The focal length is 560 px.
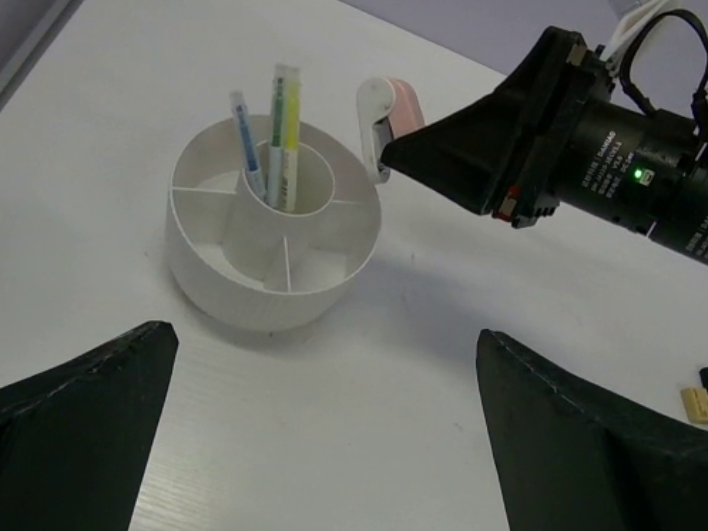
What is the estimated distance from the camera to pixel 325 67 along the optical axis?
59.9 cm

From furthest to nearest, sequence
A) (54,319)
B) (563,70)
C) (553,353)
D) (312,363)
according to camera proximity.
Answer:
(553,353)
(312,363)
(54,319)
(563,70)

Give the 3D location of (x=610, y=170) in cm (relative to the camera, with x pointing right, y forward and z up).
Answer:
(12.8, 28.2, 4.8)

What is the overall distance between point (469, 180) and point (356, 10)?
0.431 metres

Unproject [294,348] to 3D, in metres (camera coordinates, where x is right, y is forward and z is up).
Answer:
(-0.047, 0.440, -0.065)

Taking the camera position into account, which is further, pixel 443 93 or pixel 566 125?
pixel 443 93

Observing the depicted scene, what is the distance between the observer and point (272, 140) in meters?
0.370

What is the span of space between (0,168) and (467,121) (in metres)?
0.354

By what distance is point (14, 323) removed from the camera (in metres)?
0.377

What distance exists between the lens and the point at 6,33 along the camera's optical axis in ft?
1.631

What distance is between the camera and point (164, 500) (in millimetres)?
359

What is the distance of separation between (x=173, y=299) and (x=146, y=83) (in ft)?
0.713

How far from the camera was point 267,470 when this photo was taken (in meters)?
0.390

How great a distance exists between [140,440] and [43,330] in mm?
305

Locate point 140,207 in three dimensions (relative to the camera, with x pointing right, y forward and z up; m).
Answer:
(-0.173, 0.450, 0.047)

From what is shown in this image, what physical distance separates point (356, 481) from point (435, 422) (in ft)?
0.273

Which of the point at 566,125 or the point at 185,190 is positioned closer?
the point at 566,125

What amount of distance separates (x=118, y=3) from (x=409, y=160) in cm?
38.5

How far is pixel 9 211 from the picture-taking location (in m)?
0.411

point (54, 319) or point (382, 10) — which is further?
point (382, 10)

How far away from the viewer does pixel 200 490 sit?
1.212 feet

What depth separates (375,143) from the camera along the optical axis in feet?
1.159

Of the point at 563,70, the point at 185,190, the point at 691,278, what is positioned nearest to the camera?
the point at 563,70
